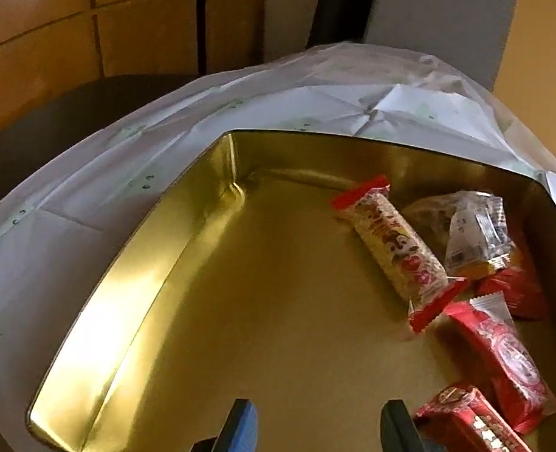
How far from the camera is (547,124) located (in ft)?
2.458

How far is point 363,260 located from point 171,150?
24.2 centimetres

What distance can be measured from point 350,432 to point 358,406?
0.015m

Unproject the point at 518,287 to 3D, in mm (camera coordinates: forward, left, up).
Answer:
(209, -158, -34)

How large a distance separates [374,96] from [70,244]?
0.420 m

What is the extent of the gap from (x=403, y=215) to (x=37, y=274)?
296 mm

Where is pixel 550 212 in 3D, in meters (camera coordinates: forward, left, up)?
(0.234, -0.206, 0.022)

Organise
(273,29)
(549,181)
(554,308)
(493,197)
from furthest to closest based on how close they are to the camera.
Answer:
(273,29) → (549,181) → (493,197) → (554,308)

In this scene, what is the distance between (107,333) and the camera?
0.176 metres

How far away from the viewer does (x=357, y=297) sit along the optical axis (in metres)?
0.225

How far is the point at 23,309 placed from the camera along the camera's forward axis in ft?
0.741

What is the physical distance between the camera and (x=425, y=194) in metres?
0.300

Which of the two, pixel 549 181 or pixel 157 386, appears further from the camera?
pixel 549 181

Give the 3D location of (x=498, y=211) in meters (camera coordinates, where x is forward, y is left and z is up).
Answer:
(0.229, -0.151, 0.017)

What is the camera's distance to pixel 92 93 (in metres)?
0.658

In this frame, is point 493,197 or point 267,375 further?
point 493,197

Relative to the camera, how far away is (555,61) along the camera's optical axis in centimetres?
68.1

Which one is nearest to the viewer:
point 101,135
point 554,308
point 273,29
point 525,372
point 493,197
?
point 525,372

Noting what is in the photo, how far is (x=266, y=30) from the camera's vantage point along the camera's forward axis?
1354mm

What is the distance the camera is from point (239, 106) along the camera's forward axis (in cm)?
45.3

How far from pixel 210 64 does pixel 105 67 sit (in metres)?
0.429

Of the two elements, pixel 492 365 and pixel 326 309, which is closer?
pixel 492 365

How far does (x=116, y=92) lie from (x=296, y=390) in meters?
0.660
